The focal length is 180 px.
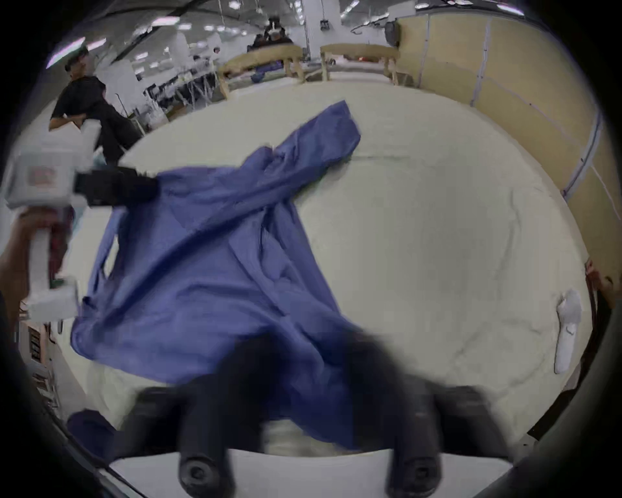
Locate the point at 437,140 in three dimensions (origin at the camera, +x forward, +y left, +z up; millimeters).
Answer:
(266, -252, 218)

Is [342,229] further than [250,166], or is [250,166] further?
[250,166]

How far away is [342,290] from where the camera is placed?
146mm

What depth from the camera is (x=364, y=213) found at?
0.18 meters

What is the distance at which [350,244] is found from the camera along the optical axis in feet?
0.55

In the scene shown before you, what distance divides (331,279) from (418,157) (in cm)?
23.9

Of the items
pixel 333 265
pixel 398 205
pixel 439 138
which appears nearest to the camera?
pixel 333 265

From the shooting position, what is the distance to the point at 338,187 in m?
0.21

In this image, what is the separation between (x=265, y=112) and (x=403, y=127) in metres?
0.34

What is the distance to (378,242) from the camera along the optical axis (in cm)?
16.5

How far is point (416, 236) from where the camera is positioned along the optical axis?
164 mm

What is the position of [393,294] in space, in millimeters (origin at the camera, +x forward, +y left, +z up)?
(139, -68, -37)

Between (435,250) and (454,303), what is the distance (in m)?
0.06

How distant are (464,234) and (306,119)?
1.174 feet

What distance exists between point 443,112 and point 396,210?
1.818 feet

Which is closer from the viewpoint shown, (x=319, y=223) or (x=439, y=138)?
(x=319, y=223)

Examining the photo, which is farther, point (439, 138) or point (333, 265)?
point (439, 138)

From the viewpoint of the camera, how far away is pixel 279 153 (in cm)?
24.3

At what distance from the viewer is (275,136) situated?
0.29 meters

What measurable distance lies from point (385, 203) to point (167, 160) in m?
0.49

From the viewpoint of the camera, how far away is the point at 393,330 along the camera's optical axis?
12.5 cm

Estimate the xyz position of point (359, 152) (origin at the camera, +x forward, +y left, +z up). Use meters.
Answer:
(0.243, -0.072, 0.145)

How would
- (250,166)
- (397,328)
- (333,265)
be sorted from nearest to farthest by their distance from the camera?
(397,328), (333,265), (250,166)
